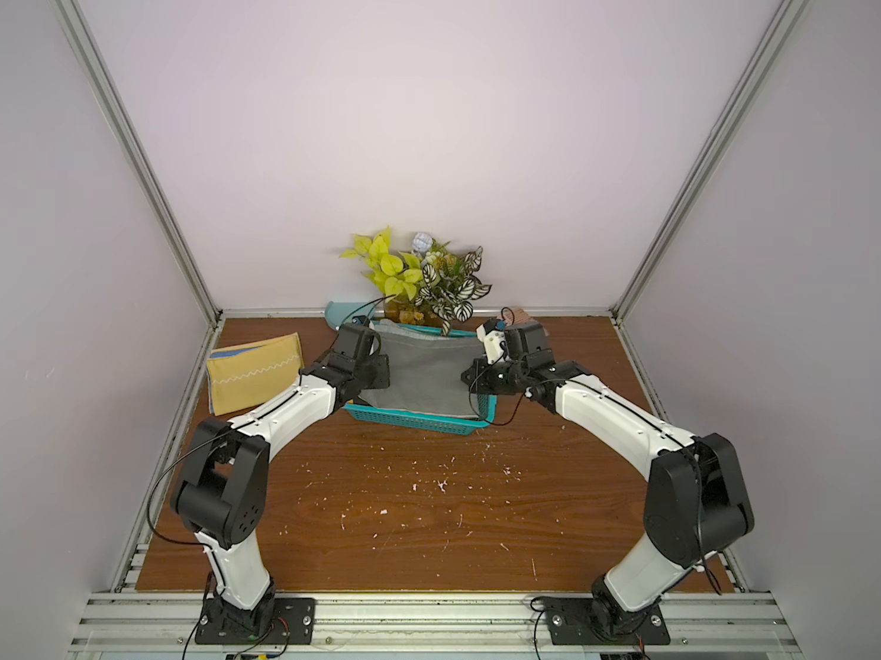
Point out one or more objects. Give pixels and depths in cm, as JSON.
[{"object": "artificial green plant", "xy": [430, 284], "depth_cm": 94.2}, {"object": "aluminium front rail", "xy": [507, 620], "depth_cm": 76.4}]
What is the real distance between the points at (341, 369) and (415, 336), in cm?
30.3
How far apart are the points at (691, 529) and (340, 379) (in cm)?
48.1
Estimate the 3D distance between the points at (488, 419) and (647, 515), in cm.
40.6
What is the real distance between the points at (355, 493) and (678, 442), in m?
0.615
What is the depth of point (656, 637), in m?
0.730
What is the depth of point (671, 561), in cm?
48.5
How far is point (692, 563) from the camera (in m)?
0.459
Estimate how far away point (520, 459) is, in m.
0.958
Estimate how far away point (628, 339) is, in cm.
124.0
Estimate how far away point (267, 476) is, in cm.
51.8
